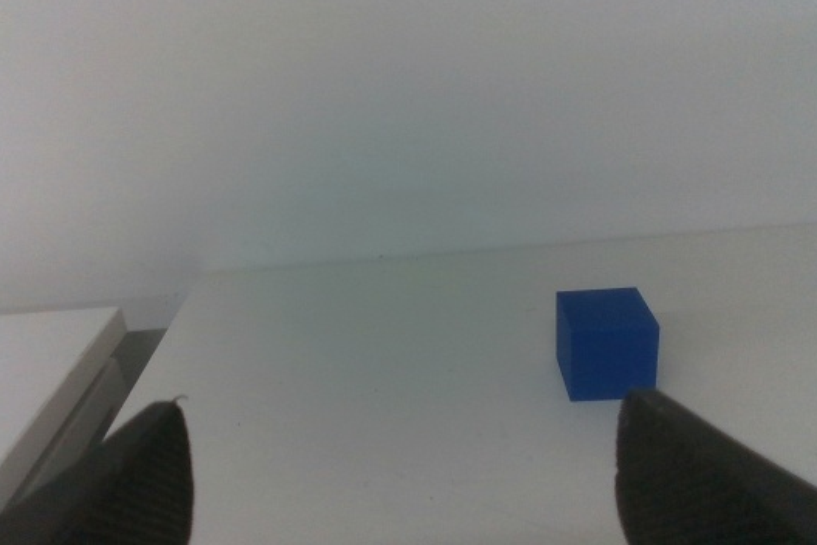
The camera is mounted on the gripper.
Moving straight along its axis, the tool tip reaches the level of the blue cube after 256 mm.
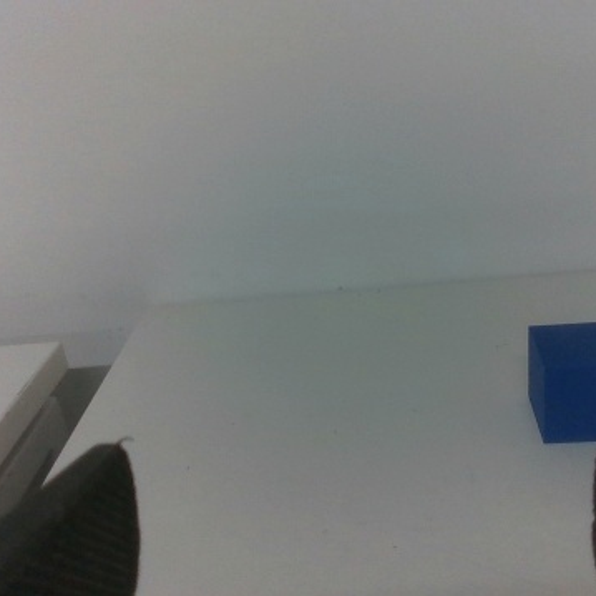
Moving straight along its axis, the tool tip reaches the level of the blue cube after 257 mm.
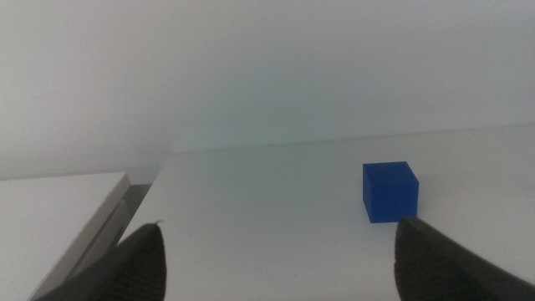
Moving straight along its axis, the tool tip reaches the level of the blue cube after 256 mm.
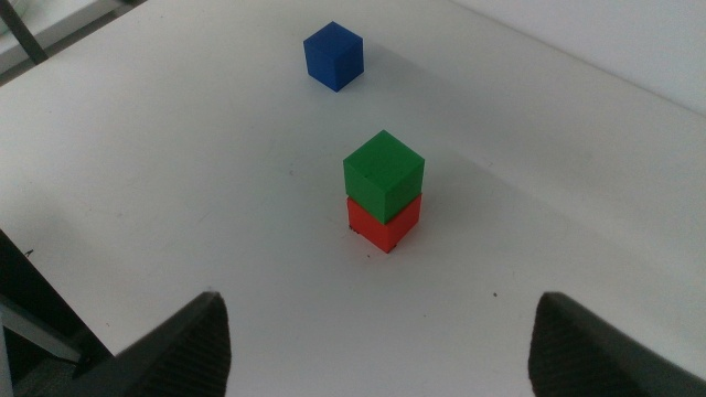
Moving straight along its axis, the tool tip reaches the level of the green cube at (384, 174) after 277 mm.
